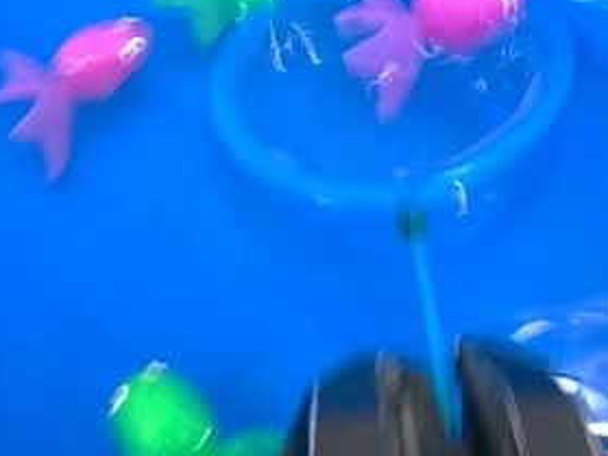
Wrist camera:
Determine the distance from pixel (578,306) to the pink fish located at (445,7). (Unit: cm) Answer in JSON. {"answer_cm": 7}
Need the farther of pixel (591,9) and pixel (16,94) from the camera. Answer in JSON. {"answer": "pixel (16,94)"}
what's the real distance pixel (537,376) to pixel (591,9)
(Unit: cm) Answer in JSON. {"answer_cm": 12}
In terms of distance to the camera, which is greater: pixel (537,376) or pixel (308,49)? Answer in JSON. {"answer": "pixel (308,49)"}
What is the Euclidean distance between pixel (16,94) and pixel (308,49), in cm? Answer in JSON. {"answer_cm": 8}
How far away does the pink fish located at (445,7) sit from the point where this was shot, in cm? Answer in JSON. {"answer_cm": 17}
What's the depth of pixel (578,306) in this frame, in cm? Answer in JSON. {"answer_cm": 16}
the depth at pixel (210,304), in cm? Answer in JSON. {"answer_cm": 18}
